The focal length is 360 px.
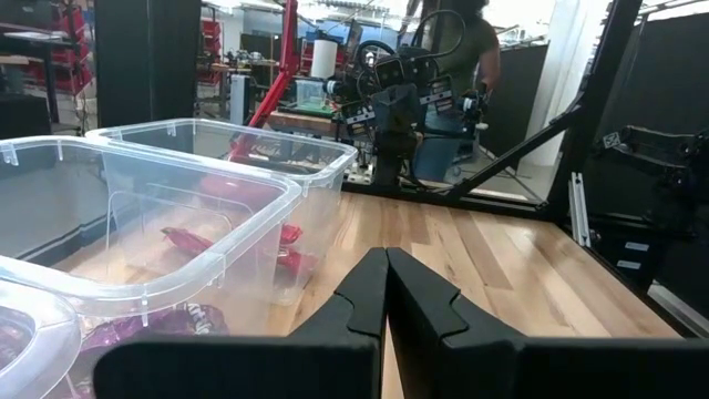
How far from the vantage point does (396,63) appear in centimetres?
58.0

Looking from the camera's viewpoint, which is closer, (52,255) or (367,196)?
(52,255)

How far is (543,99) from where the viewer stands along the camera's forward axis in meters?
4.074

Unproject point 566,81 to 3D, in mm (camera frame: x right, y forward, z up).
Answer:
(2268, 3846, 1309)

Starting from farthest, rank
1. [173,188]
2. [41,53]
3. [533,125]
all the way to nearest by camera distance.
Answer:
[533,125], [41,53], [173,188]

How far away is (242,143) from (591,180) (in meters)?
0.702

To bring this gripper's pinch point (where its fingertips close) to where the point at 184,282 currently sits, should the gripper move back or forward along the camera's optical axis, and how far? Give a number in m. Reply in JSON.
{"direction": "forward", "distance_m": 0.051}

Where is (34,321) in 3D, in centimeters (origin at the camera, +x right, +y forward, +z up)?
(-11.4, 12.6, -4.2)

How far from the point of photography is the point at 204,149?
20.54 inches

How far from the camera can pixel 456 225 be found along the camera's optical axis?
66.8 centimetres

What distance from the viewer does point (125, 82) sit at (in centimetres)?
276.0

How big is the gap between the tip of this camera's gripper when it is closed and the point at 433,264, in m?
0.424

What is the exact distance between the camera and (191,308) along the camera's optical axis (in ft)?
0.599

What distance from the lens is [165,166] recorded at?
34.1 cm

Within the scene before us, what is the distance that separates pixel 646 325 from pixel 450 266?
0.796 feet

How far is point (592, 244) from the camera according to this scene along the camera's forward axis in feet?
2.332

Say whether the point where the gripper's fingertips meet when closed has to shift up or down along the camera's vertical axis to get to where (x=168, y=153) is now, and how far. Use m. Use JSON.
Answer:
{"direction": "up", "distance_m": 0.066}

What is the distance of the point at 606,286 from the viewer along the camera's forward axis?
0.518 meters

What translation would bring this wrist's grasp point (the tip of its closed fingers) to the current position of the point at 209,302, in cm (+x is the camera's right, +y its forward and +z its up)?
(-9.7, 10.1, -3.9)

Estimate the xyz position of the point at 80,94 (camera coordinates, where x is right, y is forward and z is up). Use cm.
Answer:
(-300.8, 386.0, 117.2)

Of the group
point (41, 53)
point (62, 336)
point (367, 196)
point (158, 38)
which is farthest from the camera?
point (41, 53)

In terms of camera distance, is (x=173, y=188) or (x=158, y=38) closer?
(x=173, y=188)

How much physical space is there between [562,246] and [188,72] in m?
3.271

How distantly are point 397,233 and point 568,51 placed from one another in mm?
4268

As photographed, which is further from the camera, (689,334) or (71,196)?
(689,334)

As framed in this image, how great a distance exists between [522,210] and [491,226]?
4.64 inches

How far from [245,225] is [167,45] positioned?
316.8 centimetres
